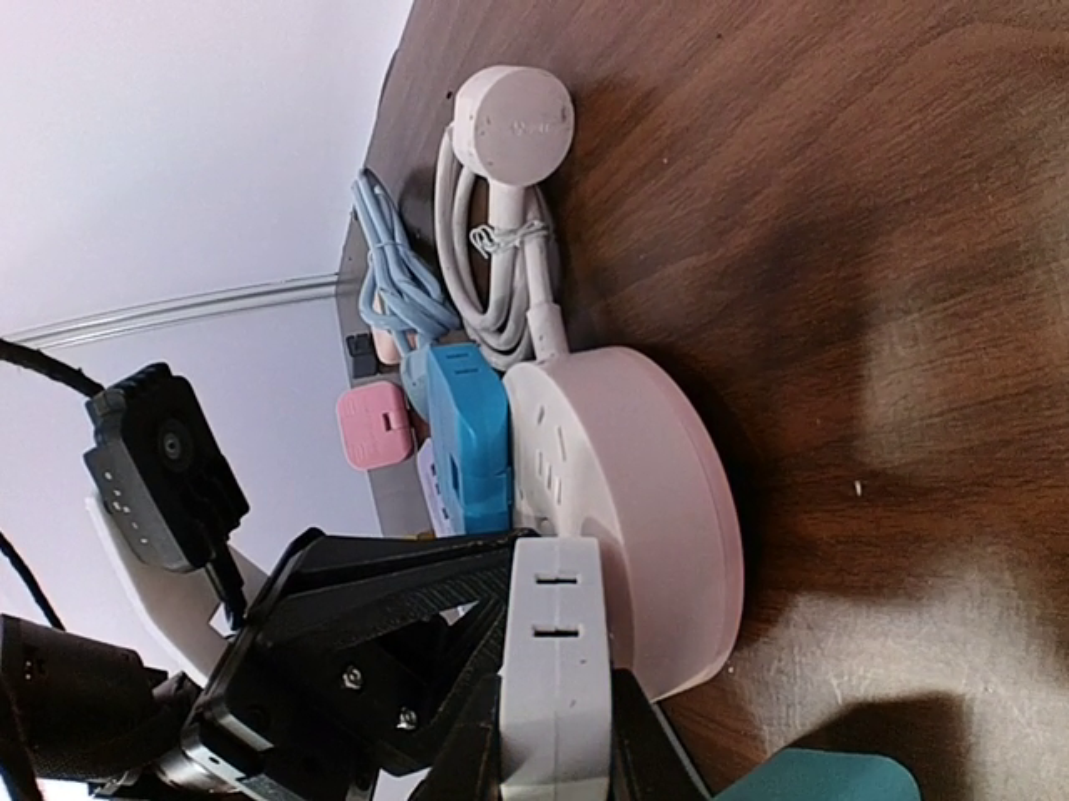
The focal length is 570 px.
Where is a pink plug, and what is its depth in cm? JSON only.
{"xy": [371, 426], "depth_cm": 42.8}
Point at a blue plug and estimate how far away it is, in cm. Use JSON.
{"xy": [468, 443], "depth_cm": 16.0}
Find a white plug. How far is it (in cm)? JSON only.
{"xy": [565, 633], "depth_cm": 8.8}
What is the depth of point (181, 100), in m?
0.331
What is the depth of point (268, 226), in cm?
58.6
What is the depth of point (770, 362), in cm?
11.3
